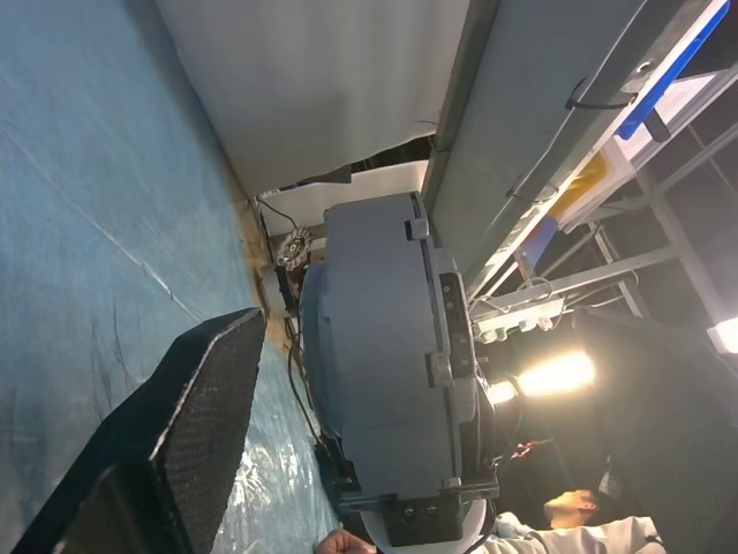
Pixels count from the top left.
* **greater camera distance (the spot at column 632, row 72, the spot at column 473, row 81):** spot at column 473, row 81
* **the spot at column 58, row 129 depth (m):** 0.207
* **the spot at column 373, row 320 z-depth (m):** 0.105
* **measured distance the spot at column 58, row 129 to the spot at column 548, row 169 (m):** 0.457
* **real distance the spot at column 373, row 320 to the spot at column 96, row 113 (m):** 0.243
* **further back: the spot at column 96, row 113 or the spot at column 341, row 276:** spot at column 96, row 113
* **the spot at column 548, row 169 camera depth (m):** 0.505
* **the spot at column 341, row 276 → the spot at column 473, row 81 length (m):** 0.564
